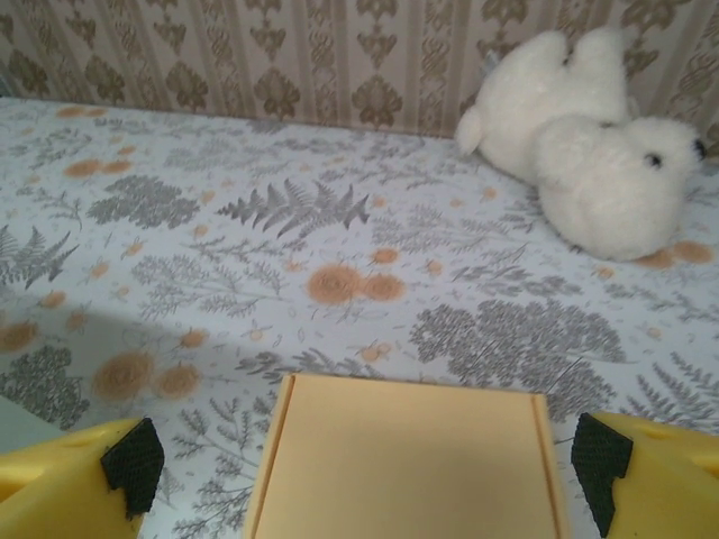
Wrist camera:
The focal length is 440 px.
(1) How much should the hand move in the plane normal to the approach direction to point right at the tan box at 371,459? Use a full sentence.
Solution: In the gripper's frame, pointing the fingers straight at the tan box at 371,459 calls for a shift of 0.4 cm to the right and 11.4 cm down.
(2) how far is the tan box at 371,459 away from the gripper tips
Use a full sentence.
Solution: Distance from the claw tips to the tan box at 371,459 is estimated at 14.8 cm.
